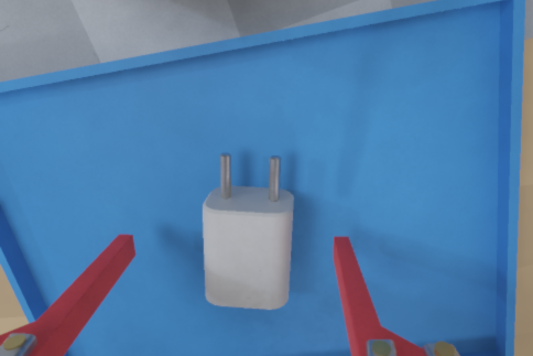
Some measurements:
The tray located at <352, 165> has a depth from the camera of 15cm.
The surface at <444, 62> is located 11cm from the end effector's fingertips.
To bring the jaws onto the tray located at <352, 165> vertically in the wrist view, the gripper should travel 3cm up.
